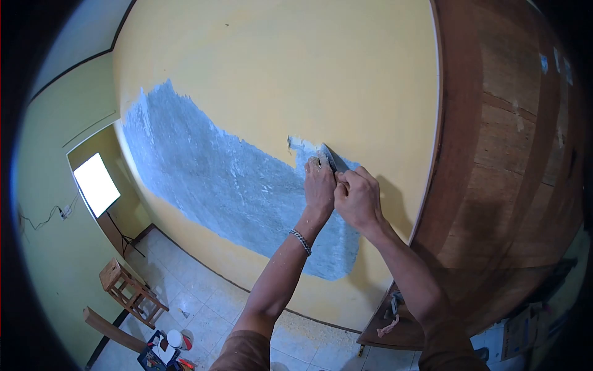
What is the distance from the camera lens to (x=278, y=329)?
1.310m

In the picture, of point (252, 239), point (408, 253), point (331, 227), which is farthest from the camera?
point (252, 239)

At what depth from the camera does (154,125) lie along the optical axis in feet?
2.653

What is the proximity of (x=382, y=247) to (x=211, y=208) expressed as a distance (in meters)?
0.901

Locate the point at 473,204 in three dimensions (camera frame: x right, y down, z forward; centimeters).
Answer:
(32.9, 3.5, 26.6)

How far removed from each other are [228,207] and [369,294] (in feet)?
2.537

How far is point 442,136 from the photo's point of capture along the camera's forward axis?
0.242 meters

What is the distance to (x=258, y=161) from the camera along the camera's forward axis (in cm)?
58.4

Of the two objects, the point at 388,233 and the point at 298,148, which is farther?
the point at 298,148

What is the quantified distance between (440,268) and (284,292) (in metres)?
0.411

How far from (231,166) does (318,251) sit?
0.456 metres

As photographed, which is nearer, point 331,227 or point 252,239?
point 331,227

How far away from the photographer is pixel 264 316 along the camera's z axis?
0.926ft

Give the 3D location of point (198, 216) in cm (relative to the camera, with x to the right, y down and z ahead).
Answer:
(-69.5, 18.6, 106.8)

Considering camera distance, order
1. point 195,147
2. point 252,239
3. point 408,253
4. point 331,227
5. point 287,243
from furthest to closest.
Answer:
point 252,239 > point 195,147 > point 331,227 > point 287,243 > point 408,253

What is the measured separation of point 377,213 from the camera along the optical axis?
0.307 m

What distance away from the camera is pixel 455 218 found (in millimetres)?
301

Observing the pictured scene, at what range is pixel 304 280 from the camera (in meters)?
0.919

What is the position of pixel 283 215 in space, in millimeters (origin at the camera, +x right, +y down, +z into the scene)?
(-87, 102, 679)

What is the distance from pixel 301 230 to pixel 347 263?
41.2 cm

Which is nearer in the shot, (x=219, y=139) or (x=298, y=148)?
(x=298, y=148)

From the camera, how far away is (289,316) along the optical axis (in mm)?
1434

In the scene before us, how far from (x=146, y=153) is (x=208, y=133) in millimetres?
1021
